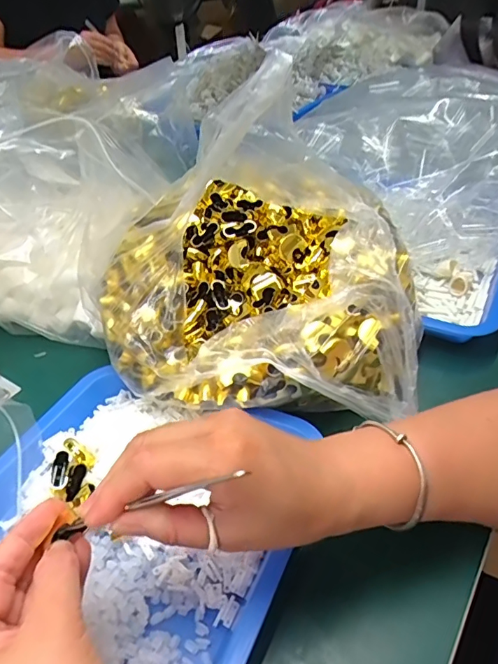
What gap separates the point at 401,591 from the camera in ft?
0.976

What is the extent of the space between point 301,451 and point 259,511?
45 millimetres

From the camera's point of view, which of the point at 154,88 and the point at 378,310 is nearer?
the point at 378,310

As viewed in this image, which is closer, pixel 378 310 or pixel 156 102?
pixel 378 310

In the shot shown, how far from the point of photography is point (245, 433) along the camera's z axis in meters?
0.231

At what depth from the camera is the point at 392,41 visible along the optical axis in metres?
1.179

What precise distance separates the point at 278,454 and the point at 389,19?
1.409 metres

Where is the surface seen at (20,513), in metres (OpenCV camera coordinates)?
(-0.163, 0.129, 0.339)

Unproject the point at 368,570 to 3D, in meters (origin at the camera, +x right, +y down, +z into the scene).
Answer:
(0.076, 0.152, 0.304)

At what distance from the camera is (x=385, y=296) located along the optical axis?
0.370m

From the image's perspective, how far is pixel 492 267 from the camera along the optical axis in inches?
21.16

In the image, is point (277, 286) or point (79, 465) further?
point (277, 286)

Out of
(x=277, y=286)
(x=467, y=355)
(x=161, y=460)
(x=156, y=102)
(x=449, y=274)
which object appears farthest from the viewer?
(x=156, y=102)

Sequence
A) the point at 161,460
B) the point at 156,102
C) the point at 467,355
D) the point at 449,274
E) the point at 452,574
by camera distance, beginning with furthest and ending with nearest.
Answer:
the point at 156,102
the point at 449,274
the point at 467,355
the point at 452,574
the point at 161,460

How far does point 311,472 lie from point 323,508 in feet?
0.060

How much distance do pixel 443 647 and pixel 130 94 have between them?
64.1 centimetres

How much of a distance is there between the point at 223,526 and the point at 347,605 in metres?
0.118

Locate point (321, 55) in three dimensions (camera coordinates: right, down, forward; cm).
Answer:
(17.2, -65.6, 113.0)

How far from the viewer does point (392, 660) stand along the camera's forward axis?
273mm

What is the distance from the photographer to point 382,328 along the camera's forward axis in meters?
0.370

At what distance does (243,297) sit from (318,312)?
0.280ft

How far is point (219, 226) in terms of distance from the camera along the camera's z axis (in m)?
0.443

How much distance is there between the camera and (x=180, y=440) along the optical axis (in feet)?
0.752
